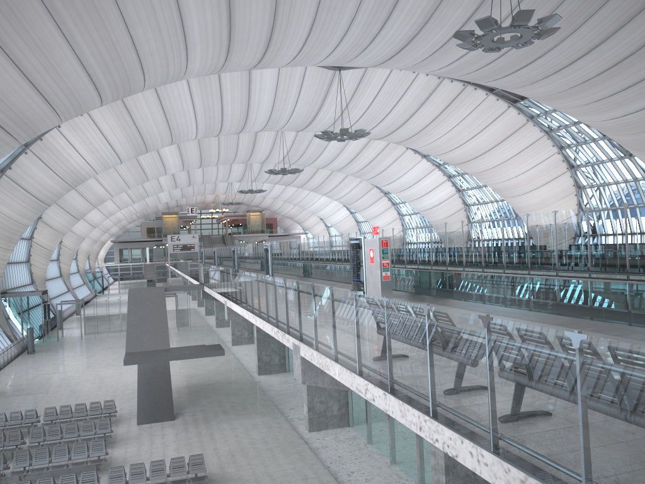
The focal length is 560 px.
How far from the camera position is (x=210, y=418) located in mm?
22265

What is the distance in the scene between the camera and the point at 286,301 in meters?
10.7

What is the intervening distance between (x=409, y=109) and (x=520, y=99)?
28.2ft

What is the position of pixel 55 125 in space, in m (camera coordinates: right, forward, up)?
(-12.71, 26.55, 5.52)

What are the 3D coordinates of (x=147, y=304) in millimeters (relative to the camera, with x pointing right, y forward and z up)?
(-7929, 25340, -2843)

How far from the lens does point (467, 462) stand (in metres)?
4.69

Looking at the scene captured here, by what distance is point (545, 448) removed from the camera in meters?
3.71

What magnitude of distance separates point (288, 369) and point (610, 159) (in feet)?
105

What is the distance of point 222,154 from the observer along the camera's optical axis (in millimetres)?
60800

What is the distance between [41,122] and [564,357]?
26069 millimetres

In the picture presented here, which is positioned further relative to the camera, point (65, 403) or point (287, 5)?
point (65, 403)

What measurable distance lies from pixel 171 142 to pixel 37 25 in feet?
81.3

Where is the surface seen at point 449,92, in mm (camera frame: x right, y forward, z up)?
(9945, 43767, 11672)

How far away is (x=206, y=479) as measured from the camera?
15.3 m

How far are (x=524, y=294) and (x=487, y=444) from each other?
7465 mm

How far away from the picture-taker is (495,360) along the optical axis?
13.8ft

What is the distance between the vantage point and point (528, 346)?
383 cm

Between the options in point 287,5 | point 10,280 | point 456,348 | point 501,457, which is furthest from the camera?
point 10,280

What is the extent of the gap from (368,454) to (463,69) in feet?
78.0

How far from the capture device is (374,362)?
654 cm

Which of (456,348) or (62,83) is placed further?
(62,83)

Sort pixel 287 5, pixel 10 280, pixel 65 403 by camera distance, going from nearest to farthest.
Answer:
pixel 287 5
pixel 65 403
pixel 10 280

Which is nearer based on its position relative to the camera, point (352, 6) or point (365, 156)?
point (352, 6)
